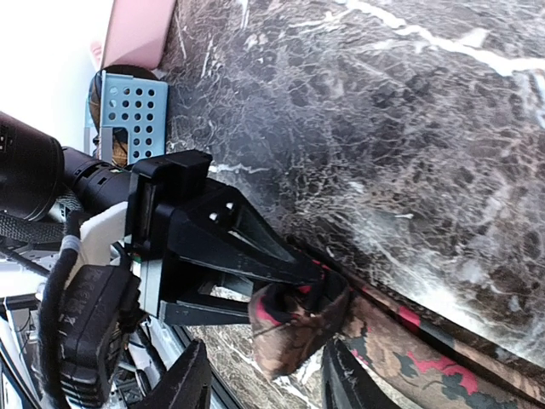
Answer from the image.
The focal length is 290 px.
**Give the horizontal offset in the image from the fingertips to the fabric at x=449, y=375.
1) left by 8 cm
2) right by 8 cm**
2

